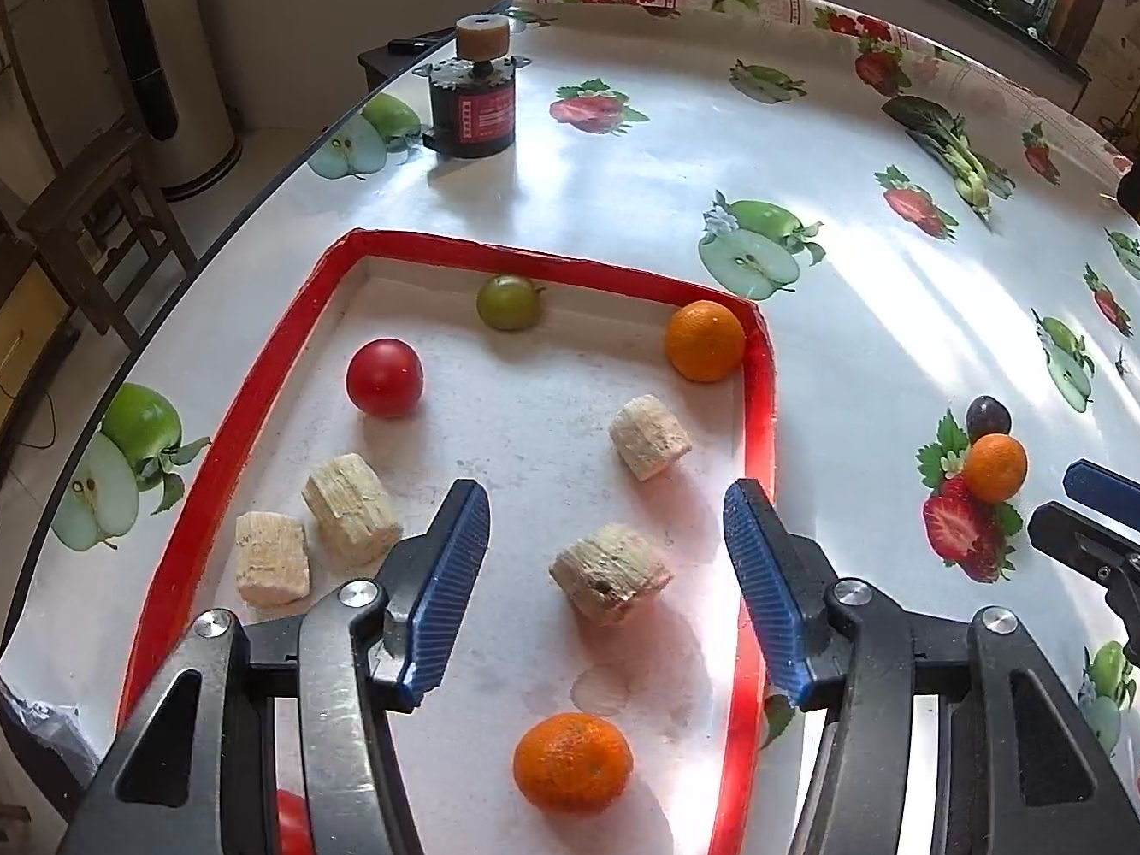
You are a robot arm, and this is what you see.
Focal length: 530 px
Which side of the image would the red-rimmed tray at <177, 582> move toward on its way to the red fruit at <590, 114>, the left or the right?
right
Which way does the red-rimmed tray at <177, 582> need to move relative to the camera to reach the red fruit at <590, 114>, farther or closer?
farther
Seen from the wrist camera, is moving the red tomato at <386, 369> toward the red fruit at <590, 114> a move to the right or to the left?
right
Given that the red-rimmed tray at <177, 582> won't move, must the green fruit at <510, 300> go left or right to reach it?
left
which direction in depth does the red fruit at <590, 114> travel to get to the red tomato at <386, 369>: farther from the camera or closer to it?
closer
